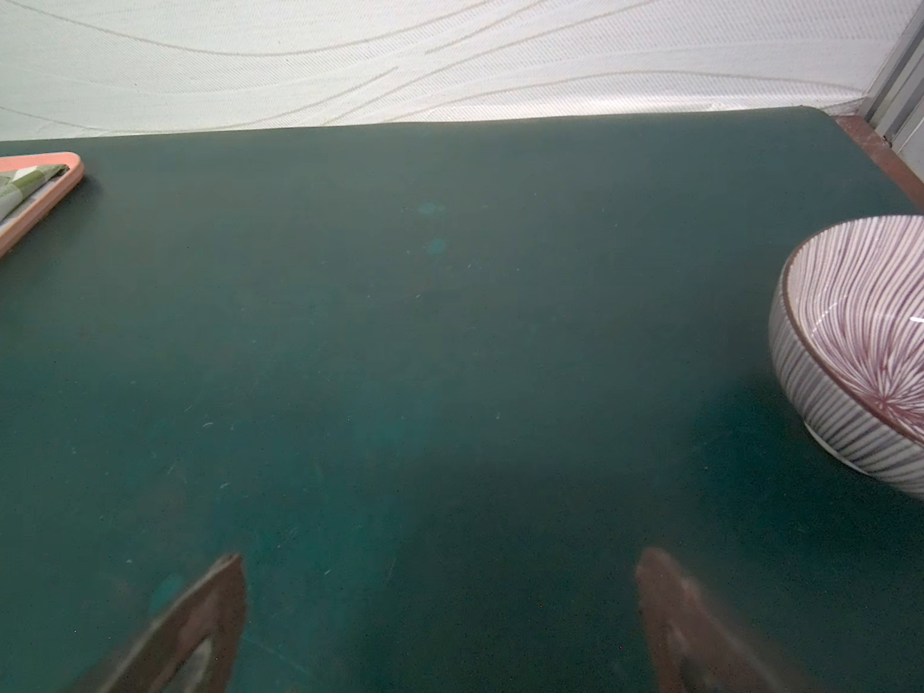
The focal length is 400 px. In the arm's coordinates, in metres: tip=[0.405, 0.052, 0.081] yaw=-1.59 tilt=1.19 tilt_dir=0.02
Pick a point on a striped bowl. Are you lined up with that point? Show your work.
Striped bowl: pixel (889, 358)
Where the gripper would land if lowered vertically: (450, 632)
Gap right in the picture ≈ 0.196 m
Gap up in the picture ≈ 0.090 m
Picture right, in the arm's axes = (cos(yaw), sin(yaw)) = (cos(-1.59), sin(-1.59)) = (-0.019, -1.000)
Picture up, in the arm's axes = (-sin(yaw), cos(yaw)) = (1.000, -0.019)
Move = gap right × picture right + gap up × picture up = 0.196 × (-0.019, -1.000) + 0.090 × (1.000, -0.019) = (0.086, -0.198) m
Goal = tip + move = (0.405, 0.052) + (0.086, -0.198) = (0.491, -0.146) m
Length of the move = √(0.086² + (-0.198)²) = 0.216 m
Lined up (within 0.02 m)? 0.216 ≥ 0.02, so no
